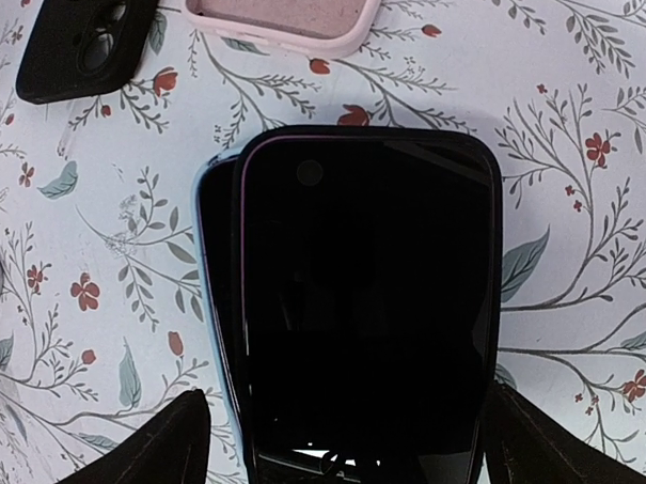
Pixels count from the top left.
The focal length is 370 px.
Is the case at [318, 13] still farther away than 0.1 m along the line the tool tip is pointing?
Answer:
No
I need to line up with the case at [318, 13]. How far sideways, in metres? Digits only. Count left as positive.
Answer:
0.009
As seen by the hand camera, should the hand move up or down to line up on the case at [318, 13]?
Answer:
up
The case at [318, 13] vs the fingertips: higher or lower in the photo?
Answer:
Higher
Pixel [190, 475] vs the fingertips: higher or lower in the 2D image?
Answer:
Lower
